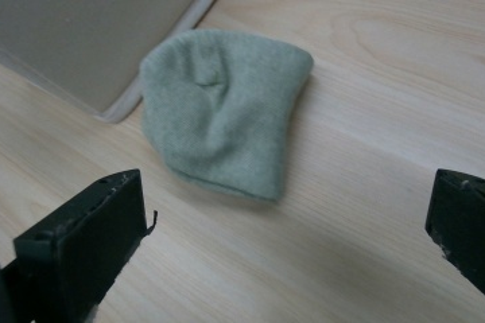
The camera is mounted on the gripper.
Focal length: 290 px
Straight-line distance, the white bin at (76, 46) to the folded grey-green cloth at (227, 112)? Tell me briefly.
They're about 8.5 centimeters apart.
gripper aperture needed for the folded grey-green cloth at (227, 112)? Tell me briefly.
Maybe 7.2 centimeters.
